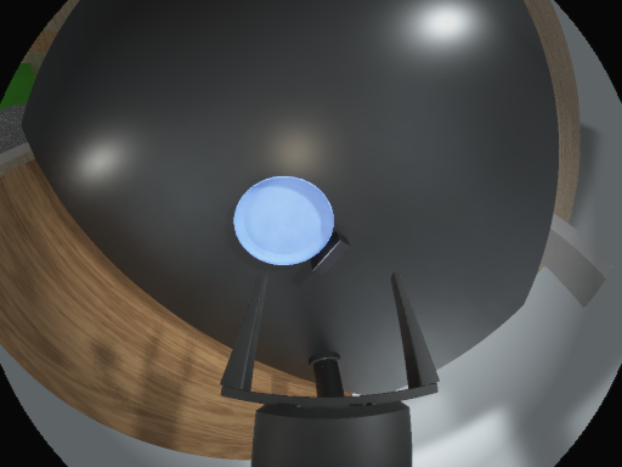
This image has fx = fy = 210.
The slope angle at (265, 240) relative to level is 0 degrees.
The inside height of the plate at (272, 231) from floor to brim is 1 cm.
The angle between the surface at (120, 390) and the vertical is 0 degrees.
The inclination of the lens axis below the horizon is 58 degrees.
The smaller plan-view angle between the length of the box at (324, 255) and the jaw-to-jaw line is 53 degrees.
